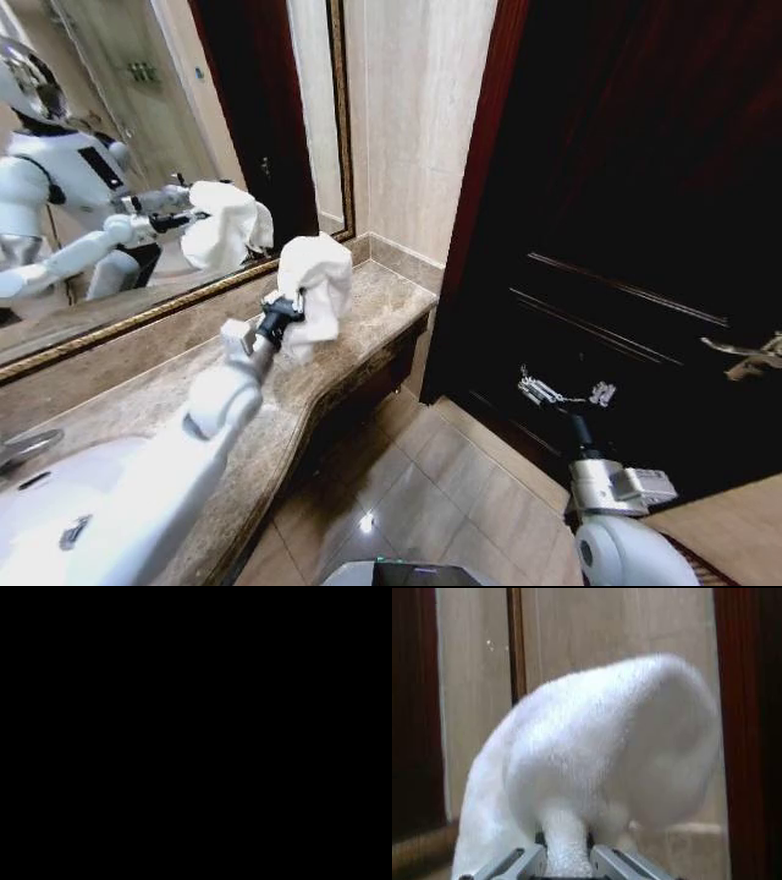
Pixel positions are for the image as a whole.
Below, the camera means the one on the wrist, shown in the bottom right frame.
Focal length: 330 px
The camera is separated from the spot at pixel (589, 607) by 30 in.
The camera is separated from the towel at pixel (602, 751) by 8 in.
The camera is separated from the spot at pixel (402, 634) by 46 in.
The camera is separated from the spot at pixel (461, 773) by 34 in.
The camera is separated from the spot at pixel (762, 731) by 24 in.
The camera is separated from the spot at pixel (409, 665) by 45 in.
